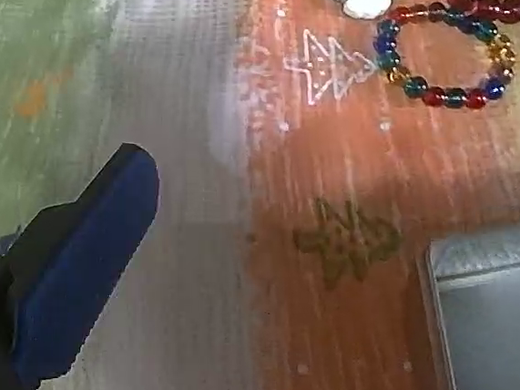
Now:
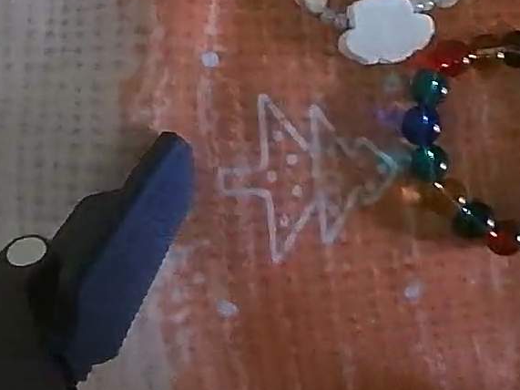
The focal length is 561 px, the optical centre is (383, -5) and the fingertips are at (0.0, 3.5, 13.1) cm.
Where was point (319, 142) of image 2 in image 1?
[333, 53]
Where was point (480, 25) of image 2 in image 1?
[416, 1]
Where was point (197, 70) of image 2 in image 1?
[274, 16]
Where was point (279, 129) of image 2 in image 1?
[313, 45]
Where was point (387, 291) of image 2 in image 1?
[371, 125]
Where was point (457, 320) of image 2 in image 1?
[412, 143]
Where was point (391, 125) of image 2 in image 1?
[371, 46]
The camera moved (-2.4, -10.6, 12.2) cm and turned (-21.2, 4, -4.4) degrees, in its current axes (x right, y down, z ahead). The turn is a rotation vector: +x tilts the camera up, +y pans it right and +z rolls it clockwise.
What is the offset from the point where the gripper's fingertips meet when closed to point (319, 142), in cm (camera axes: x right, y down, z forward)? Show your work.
In image 1: (333, 53)
Lens distortion: small
With the camera's turn undone = (333, 53) rotated by (21.2, -4, 4.4) degrees = (294, -165)
Parallax in y = -165 - 142 = -307 px
Pixels from centre = -165 - (-5) = -160 px
Depth = (focal length · move down - pixels from centre · move ahead) / parallax = (561 · (-10.6) - (-160) · 12.2) / (-307) = (-5946.6 - (-1952)) / (-307) = -3994.6 / (-307) = 13.0 cm
Right of the camera = (x - centre x) · depth / focal length = (319 - 383) · 13.0 / 561 = -1.5 cm
Down from the camera = (y - centre y) · depth / focal length = (142 - (-5)) · 13.0 / 561 = 3.4 cm
From the fingertips = (right, down, depth) - fingertips = (-1.5, 3.4, 13.0) - (0.0, 3.5, 13.1) = (-1.5, -0.1, -0.1) cm
Between the fingers? yes
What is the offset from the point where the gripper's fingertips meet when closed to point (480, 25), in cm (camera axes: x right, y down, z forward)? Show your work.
In image 1: (416, 1)
Lens distortion: small
With the camera's turn undone = (416, 1) rotated by (21.2, -4, 4.4) degrees = (385, -214)
Parallax in y = -214 - 25 = -239 px
Pixels from centre = -214 - (-5) = -209 px
Depth = (focal length · move down - pixels from centre · move ahead) / parallax = (561 · (-10.6) - (-209) · 12.2) / (-239) = (-5946.6 - (-2549.8)) / (-239) = -3396.8 / (-239) = 14.2 cm
Right of the camera = (x - centre x) · depth / focal length = (480 - 383) · 14.2 / 561 = 2.5 cm
Down from the camera = (y - centre y) · depth / focal length = (25 - (-5)) · 14.2 / 561 = 0.8 cm
From the fingertips = (right, down, depth) - fingertips = (2.5, 0.8, 14.2) - (0.0, 3.5, 13.1) = (2.5, -2.7, 1.1) cm
Between the fingers? no
